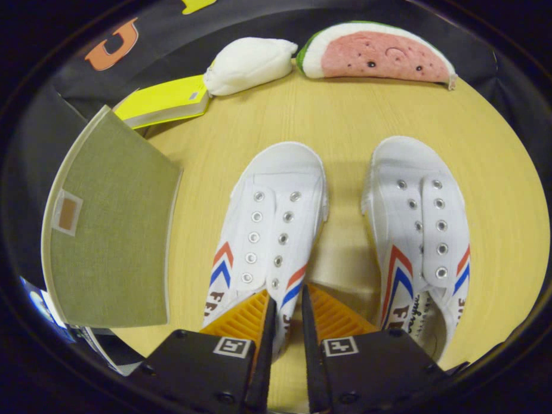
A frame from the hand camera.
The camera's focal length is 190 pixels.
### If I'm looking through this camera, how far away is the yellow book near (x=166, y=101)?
Roughly 29.3 cm.

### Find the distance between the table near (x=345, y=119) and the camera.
The table near (x=345, y=119) sits about 22.0 cm away.

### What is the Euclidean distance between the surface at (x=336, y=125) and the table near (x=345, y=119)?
Roughly 1.9 cm.

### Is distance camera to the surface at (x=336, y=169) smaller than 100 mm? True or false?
False

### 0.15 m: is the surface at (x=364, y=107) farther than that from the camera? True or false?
True

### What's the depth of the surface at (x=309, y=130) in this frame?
Estimated at 23.0 cm.

